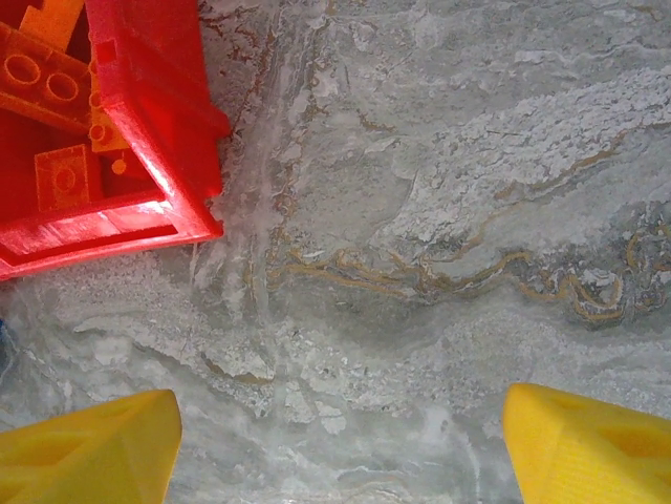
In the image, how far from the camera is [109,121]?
0.196m

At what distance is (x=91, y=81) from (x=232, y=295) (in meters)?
0.131

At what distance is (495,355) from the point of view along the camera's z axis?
17.1cm

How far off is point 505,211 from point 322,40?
0.117m

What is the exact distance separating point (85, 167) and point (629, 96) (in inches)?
9.76

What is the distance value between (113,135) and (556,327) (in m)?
0.217

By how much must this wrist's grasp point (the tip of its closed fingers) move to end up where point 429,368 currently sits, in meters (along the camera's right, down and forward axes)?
(0.039, 0.015, 0.084)

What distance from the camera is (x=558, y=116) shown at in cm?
16.8

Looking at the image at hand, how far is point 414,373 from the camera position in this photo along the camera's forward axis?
17.9 centimetres

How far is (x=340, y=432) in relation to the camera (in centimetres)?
18.7

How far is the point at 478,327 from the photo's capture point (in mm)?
173

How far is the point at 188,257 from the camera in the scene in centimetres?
20.9

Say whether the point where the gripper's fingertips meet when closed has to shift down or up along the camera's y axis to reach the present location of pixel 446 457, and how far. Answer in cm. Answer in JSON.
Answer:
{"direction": "down", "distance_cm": 5.3}

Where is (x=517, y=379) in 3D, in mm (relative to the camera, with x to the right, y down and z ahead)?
(75, 53, 169)

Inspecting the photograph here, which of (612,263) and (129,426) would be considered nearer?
(129,426)

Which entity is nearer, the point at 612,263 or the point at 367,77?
the point at 612,263

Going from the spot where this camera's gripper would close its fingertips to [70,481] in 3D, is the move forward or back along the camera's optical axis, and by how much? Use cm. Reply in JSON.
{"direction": "back", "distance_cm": 3.4}

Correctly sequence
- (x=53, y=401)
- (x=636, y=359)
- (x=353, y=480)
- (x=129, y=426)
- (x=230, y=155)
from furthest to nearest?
(x=53, y=401) > (x=230, y=155) > (x=353, y=480) > (x=636, y=359) > (x=129, y=426)

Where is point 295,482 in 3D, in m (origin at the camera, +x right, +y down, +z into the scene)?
(-0.020, 0.108, 0.191)

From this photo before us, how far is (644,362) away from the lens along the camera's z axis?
6.20 inches

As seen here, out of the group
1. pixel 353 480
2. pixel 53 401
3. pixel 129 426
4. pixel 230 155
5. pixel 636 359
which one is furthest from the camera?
pixel 53 401

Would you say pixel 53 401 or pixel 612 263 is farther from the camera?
pixel 53 401

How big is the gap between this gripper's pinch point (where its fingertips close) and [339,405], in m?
0.100

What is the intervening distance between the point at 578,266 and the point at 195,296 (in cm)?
17.5

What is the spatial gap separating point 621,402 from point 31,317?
29.7 cm

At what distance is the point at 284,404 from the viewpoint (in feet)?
0.636

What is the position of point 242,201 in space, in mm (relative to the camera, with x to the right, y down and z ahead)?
(-47, -25, 202)
